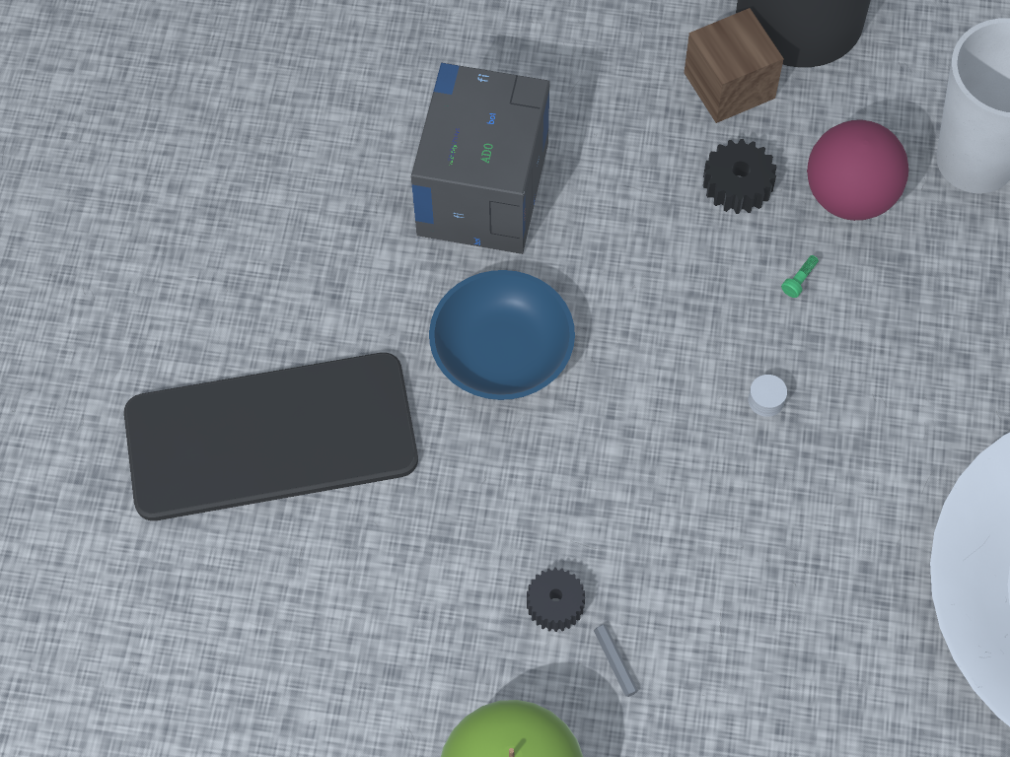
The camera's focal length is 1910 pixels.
Could you tell me the width of the ball? I need it in mm. Answer: 55 millimeters
Could you tell me the width of the gear at column 560, row 590? I need it in mm. Answer: 30 millimeters
Could you tell me the width of the box at column 480, row 158? I need it in mm. Answer: 73 millimeters
Kindly provide the distance between the gear at column 560, row 590 and the driver bit at column 615, row 660. I need it in mm. Answer: 46 millimeters
